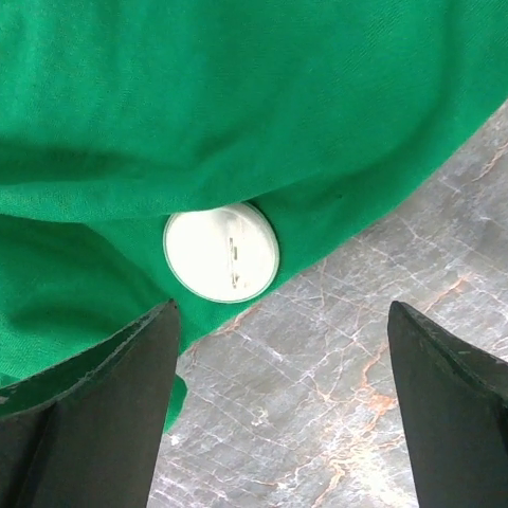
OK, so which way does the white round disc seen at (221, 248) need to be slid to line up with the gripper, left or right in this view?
right
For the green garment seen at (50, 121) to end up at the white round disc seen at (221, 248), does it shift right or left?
right
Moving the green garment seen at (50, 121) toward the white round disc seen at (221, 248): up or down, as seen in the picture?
down
